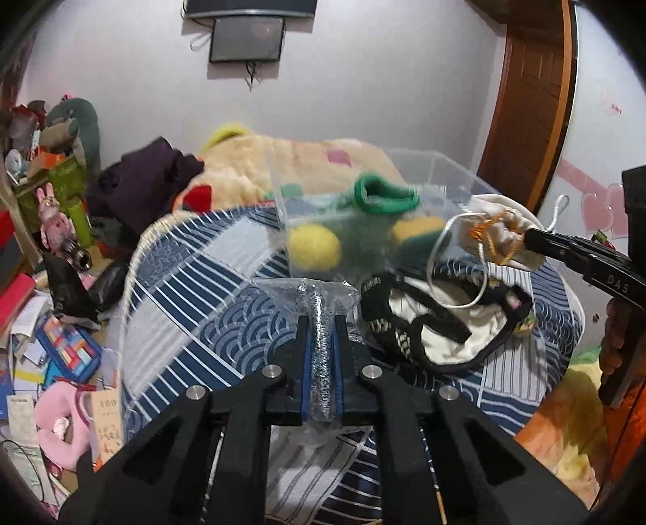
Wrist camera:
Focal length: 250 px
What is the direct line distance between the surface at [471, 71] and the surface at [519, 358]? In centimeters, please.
231.9 cm
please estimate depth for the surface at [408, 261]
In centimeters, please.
23.7 cm
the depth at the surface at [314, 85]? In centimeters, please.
123.9 cm
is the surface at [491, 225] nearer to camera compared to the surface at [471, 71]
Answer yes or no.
yes
